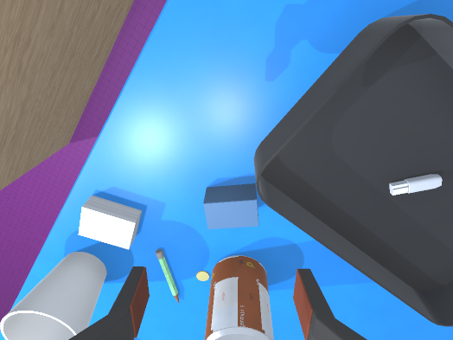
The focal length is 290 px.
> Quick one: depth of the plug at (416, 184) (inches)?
12.0 in.
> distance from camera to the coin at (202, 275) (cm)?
39.1 cm.
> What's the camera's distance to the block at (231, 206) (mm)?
300 mm.
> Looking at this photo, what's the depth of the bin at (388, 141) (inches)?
11.7 in.
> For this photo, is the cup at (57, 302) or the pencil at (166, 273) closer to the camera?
The cup.
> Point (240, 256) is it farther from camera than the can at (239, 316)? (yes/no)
Yes.
